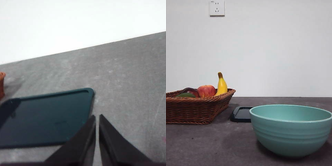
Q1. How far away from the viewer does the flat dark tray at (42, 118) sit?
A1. 36.0 centimetres

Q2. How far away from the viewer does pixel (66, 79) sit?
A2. 49.5 centimetres

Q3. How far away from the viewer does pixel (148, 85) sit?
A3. 34.6 centimetres

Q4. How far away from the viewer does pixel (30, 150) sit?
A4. 29.2 centimetres

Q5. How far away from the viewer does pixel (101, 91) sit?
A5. 38.1 centimetres

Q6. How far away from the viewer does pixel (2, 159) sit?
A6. 29.3 centimetres

